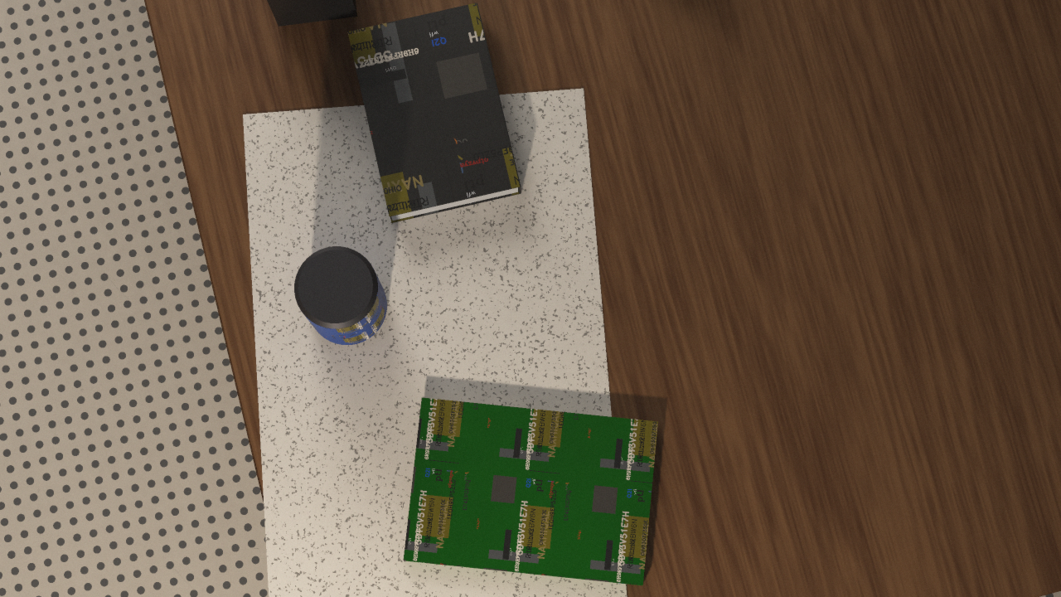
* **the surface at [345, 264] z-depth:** 166 centimetres
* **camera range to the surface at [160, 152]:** 245 centimetres
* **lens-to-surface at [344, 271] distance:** 165 centimetres
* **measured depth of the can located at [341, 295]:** 165 centimetres
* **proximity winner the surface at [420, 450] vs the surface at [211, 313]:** The surface at [420, 450]
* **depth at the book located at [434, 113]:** 176 centimetres
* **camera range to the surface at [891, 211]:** 177 centimetres
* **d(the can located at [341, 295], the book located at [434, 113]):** 22 centimetres
